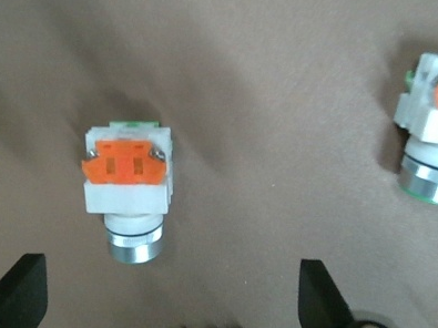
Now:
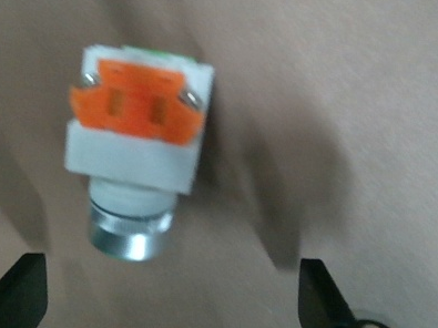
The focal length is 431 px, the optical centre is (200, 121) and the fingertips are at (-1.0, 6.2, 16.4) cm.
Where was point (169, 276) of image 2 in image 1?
[170, 269]
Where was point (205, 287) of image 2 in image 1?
[197, 273]
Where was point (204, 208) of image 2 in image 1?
[185, 217]
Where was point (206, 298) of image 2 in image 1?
[200, 281]
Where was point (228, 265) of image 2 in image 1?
[210, 253]
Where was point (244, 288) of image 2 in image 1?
[225, 269]
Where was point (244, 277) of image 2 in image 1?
[223, 260]
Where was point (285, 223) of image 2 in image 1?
[243, 216]
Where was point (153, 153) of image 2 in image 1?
[140, 192]
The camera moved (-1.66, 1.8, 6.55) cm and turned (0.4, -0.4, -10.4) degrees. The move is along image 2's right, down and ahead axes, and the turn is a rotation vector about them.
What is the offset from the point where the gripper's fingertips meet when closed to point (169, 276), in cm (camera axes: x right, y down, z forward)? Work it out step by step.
Same point in image 1: (170, 269)
Lens distortion: small
Corrected for the turn = (170, 269) rotated by (-0.4, 0.4, 10.4) degrees = (146, 265)
Disparity in x = 146 - 169 = -23 px
Pixels from centre = 146 - 200 = -54 px
Depth = (focal length * move right - pixels from centre * move ahead) / disparity = (431 * (-1.66) - (-54) * 6.55) / (-23) = (-715.46 - (-353.7)) / (-23) = -361.76 / (-23) = 15.7 cm
Right of the camera = (x - centre x) * depth / focal length = (169 - 200) * 15.7 / 431 = -1.1 cm
Down from the camera = (y - centre y) * depth / focal length = (276 - 121) * 15.7 / 431 = 5.6 cm
From the fingertips = (right, down, depth) - fingertips = (-1.1, 5.6, 15.7) - (-1.0, 6.2, 16.4) = (-0.1, -0.6, -0.7) cm
Between the fingers? yes
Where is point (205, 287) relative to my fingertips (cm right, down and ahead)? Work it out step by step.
Same point in image 1: (197, 273)
Lens distortion: small
Corrected for the turn = (197, 273) rotated by (-0.4, 0.4, 10.4) degrees = (172, 274)
Disparity in x = 172 - 205 = -33 px
Pixels from centre = 172 - 200 = -28 px
Depth = (focal length * move right - pixels from centre * move ahead) / disparity = (431 * (-1.66) - (-28) * 6.55) / (-33) = (-715.46 - (-183.4)) / (-33) = -532.06 / (-33) = 16.1 cm
Right of the camera = (x - centre x) * depth / focal length = (205 - 200) * 16.1 / 431 = 0.2 cm
Down from the camera = (y - centre y) * depth / focal length = (287 - 121) * 16.1 / 431 = 6.2 cm
From the fingertips = (right, down, depth) - fingertips = (0.2, 6.2, 16.1) - (-1.0, 6.2, 16.4) = (1.2, 0.0, -0.3) cm
Between the fingers? yes
